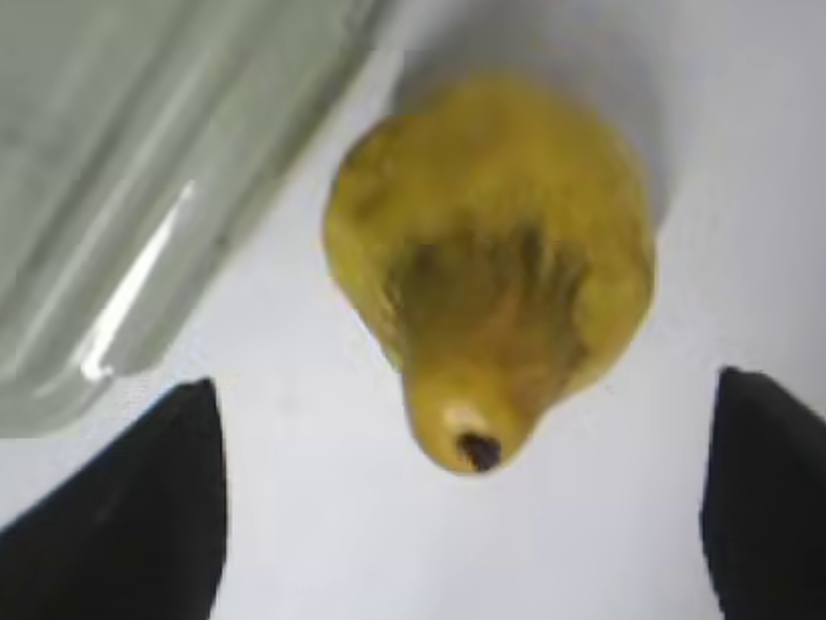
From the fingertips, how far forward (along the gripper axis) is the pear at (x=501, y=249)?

The pear at (x=501, y=249) is 0.061 metres ahead.

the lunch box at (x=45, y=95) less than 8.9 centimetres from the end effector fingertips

No.

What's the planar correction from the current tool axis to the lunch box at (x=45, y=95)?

Move the gripper 0.075 metres to the left and 0.022 metres up.

